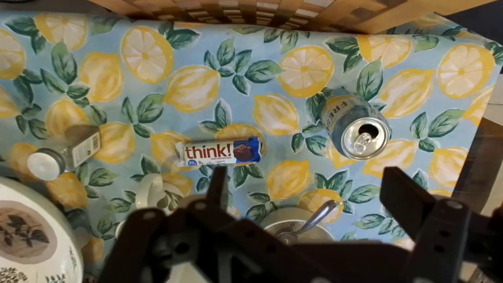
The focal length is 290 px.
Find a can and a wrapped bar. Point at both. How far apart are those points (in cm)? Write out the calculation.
Can: at (349, 119), depth ≈ 32.2 cm
Wrapped bar: at (219, 152), depth ≈ 45.2 cm
Offset across the image ≈ 16.7 cm
Depth offset = 45.2 - 32.2 = 13.0 cm
Distance = √(offset across the image² + depth offset²) = √(16.7² + 13.0²) = 21.2 cm
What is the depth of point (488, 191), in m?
0.813
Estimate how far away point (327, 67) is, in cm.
41.4
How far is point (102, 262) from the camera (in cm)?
56.8
